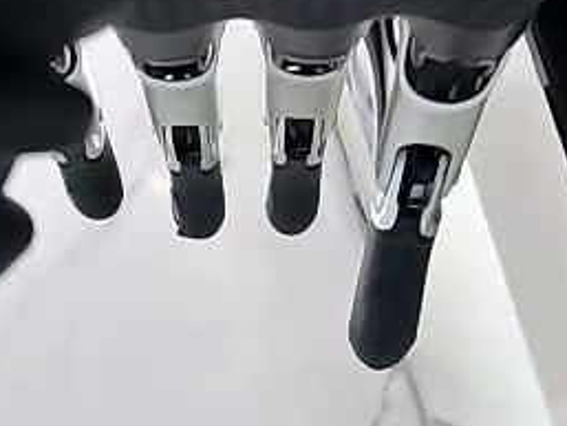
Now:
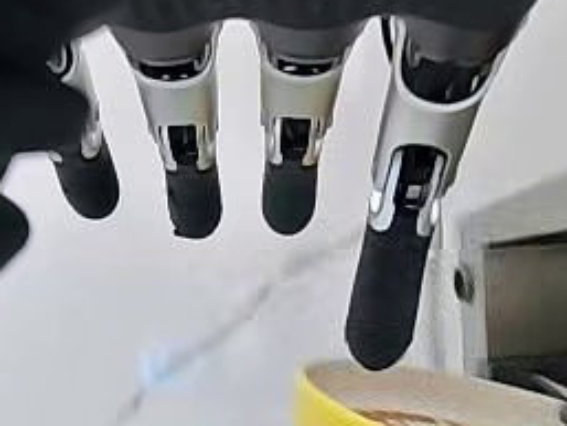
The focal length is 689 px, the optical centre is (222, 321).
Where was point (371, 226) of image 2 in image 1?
on the gripper
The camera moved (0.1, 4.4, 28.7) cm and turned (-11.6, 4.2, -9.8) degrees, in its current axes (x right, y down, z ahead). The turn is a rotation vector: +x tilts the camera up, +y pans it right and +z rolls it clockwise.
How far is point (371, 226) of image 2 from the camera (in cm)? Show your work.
Match in image 1: it moves with the camera, so can't triangulate
Depth: about 14.1 cm
